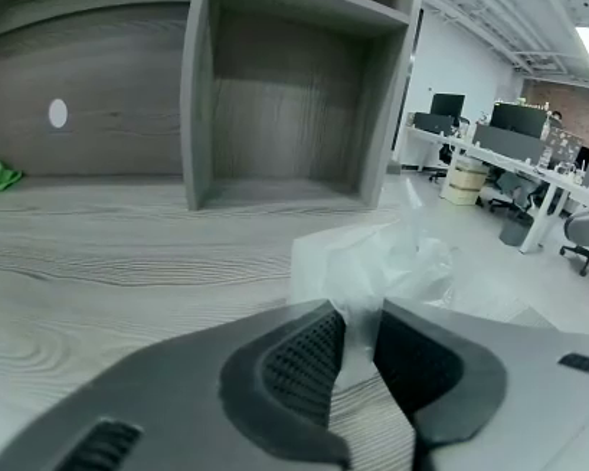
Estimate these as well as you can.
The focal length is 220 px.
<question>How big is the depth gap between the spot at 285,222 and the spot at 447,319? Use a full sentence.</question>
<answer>The camera's distance to the spot at 285,222 is greater than its distance to the spot at 447,319 by 0.19 m.</answer>
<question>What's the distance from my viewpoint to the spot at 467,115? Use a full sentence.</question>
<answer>The depth at the spot at 467,115 is 2.55 m.</answer>
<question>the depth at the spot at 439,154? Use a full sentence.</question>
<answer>The spot at 439,154 appears at a camera distance of 2.69 m.</answer>
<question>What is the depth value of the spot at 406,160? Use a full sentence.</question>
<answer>The photo places the spot at 406,160 at a depth of 2.97 m.</answer>
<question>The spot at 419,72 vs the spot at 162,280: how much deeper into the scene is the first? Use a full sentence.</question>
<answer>Taking the spot at 162,280 as the reference, the spot at 419,72 is farther away by 2.04 m.</answer>
